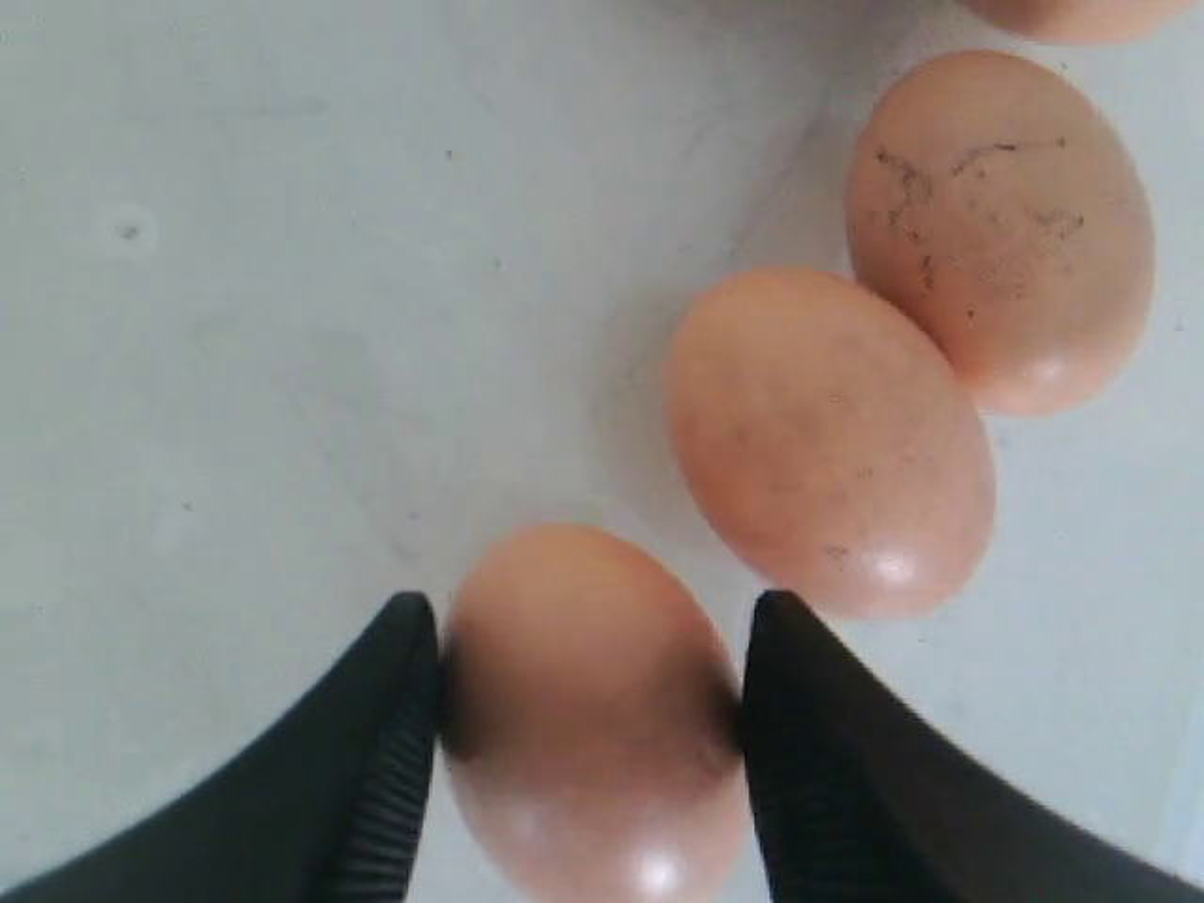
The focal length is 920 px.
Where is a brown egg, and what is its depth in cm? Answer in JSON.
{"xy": [582, 715], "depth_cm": 9.3}
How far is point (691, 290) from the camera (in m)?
0.165
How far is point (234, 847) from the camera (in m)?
0.064
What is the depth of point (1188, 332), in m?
0.203
